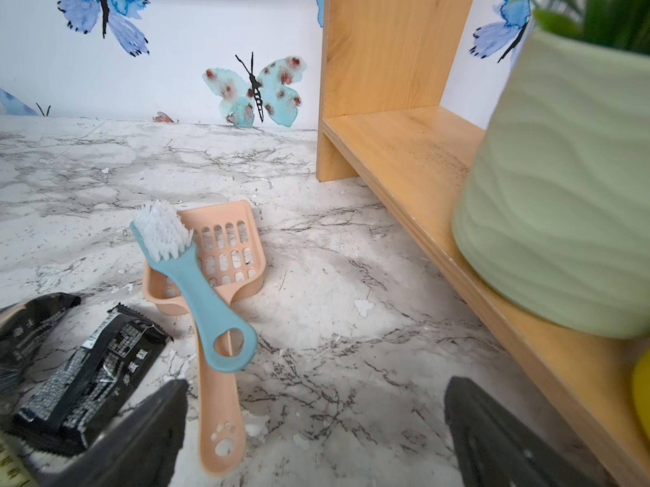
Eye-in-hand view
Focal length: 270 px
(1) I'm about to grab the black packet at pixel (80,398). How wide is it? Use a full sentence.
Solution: The black packet at pixel (80,398) has a width of 4.1 centimetres.
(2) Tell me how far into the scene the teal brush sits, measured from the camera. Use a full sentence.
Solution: The teal brush is at a depth of 20.3 centimetres.
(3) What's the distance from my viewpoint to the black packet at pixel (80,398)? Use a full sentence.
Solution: The black packet at pixel (80,398) has a depth from the camera of 15.0 centimetres.
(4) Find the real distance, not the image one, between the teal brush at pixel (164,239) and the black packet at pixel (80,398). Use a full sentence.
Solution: In the real scene, the teal brush at pixel (164,239) and the black packet at pixel (80,398) are separated by 10.0 centimetres, point to point.
